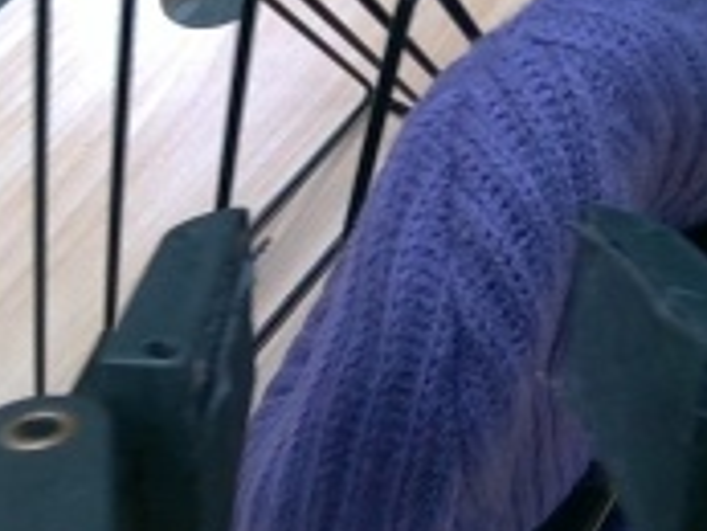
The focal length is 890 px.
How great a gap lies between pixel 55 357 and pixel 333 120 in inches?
5.55

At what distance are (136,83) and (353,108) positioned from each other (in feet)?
0.316

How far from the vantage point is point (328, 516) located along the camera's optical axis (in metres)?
0.125

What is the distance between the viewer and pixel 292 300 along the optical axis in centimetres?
31.3

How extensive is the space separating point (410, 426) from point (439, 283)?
2.2 cm

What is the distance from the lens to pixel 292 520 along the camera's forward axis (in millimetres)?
126

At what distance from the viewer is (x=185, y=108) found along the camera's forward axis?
367 mm

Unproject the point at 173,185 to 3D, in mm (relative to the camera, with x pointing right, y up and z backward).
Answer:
(-71, 32, -347)

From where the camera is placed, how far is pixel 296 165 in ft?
1.135

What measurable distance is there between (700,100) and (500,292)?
57 millimetres

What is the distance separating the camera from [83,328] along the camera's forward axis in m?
0.318

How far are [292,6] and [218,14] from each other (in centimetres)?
3.4

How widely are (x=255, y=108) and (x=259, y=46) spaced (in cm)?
3.5

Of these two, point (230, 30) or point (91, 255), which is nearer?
point (91, 255)

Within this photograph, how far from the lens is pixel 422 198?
0.105 m

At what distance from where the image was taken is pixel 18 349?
0.315m

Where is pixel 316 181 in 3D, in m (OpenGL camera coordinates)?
(-0.015, 0.033, -0.341)

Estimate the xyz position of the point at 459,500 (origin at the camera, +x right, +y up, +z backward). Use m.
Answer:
(0.015, -0.034, -0.130)

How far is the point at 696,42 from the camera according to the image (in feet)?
0.442
